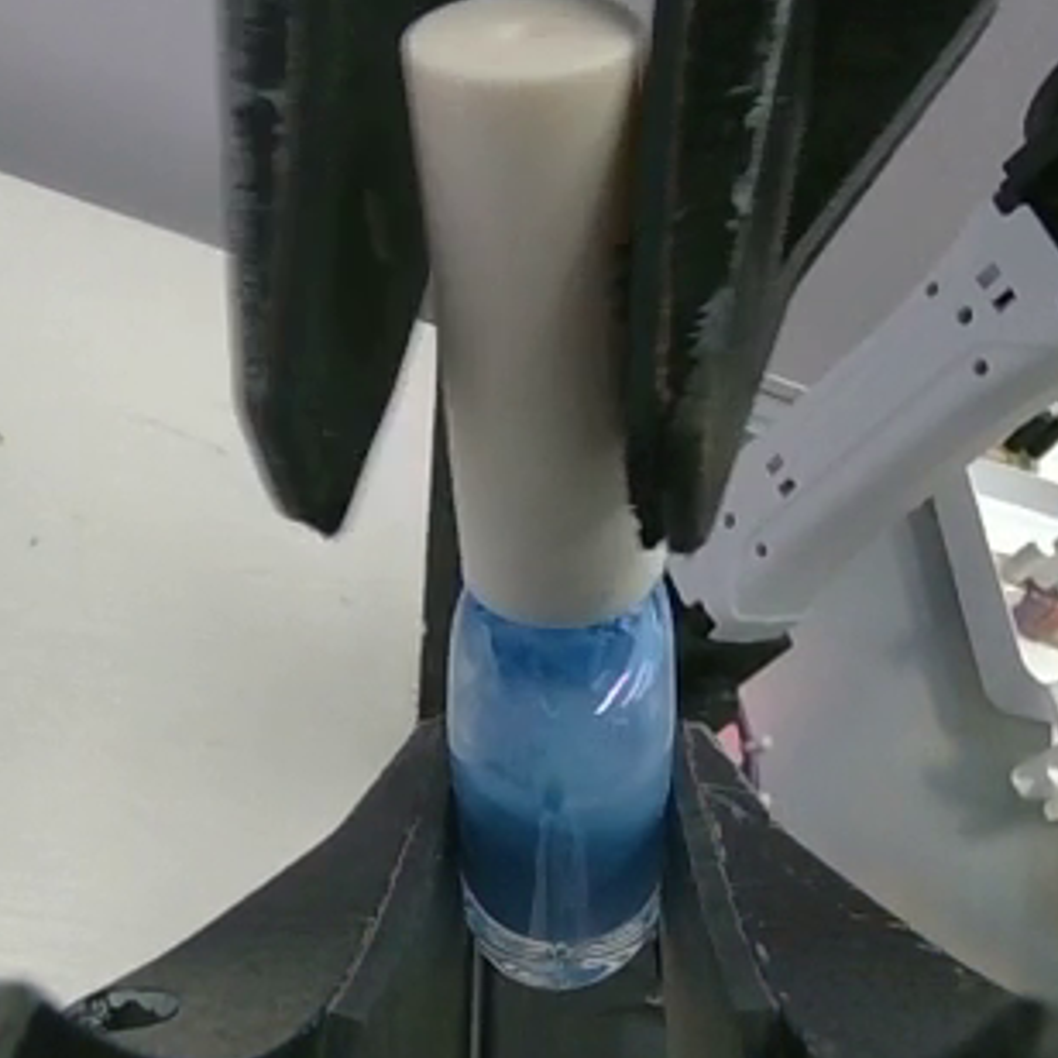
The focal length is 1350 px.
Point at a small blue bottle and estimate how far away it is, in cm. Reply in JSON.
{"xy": [561, 712], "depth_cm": 10.9}
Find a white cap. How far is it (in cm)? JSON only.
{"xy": [523, 84], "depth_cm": 7.9}
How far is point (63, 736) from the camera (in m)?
0.543
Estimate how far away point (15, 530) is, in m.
0.584
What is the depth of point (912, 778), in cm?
76.7
